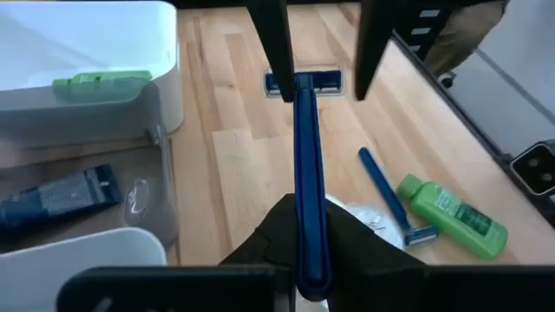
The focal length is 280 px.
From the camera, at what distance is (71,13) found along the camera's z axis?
30.9 cm

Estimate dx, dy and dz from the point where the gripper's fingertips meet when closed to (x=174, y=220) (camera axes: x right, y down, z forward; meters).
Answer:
(-0.104, 0.036, 0.141)

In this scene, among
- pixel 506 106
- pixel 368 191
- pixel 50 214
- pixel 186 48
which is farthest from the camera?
pixel 506 106

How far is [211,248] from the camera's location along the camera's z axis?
0.794 ft

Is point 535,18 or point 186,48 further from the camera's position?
point 535,18

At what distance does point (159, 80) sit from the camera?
0.812ft

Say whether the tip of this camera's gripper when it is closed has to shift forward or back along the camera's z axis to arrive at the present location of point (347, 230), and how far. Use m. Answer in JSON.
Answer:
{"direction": "back", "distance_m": 0.035}

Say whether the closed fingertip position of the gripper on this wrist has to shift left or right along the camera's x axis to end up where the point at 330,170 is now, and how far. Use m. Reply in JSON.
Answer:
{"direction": "right", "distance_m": 0.045}

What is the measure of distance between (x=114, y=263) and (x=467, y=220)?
287mm

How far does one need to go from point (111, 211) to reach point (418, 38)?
685mm

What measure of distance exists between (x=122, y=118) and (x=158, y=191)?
0.08 m

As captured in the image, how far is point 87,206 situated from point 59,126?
82 millimetres

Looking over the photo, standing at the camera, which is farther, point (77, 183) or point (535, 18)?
point (535, 18)

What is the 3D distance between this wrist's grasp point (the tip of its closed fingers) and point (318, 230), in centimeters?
2.8

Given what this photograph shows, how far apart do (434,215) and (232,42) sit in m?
0.35

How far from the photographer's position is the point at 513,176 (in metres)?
0.31

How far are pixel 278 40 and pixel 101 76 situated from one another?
0.28 meters

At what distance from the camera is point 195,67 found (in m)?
0.38

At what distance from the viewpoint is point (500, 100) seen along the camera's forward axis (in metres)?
1.61

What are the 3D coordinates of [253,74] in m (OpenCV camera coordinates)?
(-0.036, -0.117, 0.385)

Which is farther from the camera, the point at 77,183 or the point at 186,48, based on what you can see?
the point at 186,48

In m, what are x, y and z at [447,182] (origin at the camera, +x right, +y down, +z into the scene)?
(0.185, 0.026, 0.308)

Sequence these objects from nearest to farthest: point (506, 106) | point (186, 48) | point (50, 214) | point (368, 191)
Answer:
1. point (50, 214)
2. point (368, 191)
3. point (186, 48)
4. point (506, 106)

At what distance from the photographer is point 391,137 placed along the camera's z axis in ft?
1.11

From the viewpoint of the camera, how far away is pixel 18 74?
0.32 metres

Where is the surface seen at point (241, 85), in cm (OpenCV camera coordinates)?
(-5.1, -9.7, 37.0)

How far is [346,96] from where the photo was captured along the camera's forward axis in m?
0.38
